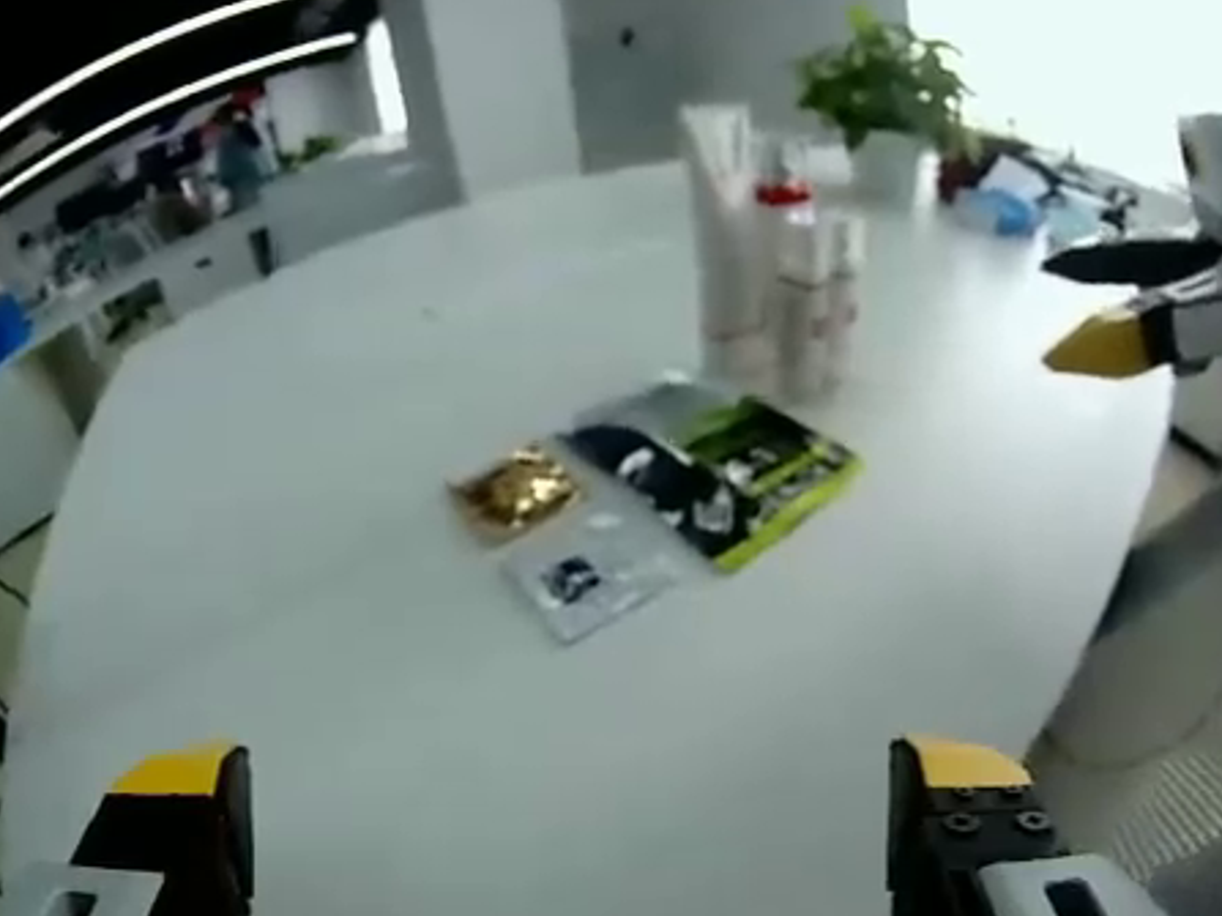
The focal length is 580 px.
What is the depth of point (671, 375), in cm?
39.8
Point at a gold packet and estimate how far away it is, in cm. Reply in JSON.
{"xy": [528, 488], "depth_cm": 32.9}
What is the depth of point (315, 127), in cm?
449.2
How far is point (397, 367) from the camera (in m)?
0.485
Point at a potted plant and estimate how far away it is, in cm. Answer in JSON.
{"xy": [887, 88], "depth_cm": 66.3}
